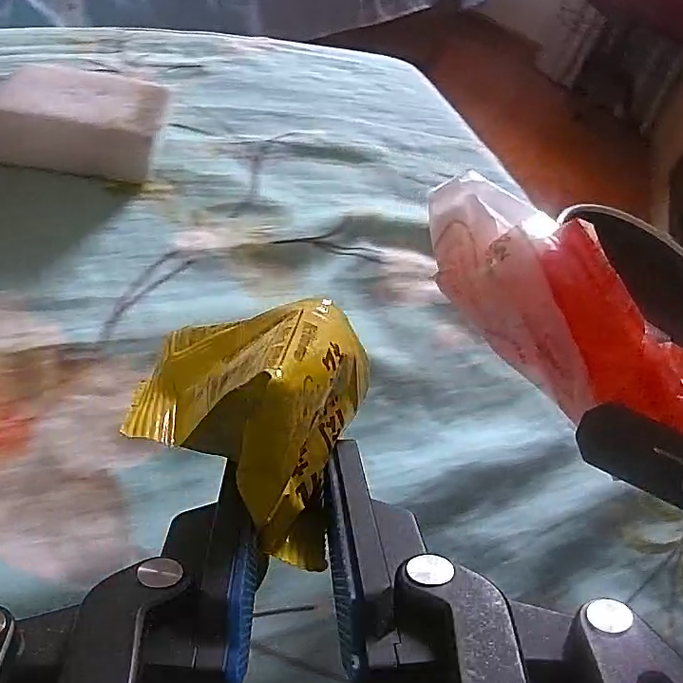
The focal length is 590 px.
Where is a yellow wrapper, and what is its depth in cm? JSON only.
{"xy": [264, 391], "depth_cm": 9.3}
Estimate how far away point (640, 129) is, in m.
2.01
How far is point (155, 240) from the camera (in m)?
0.22
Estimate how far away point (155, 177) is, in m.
0.25
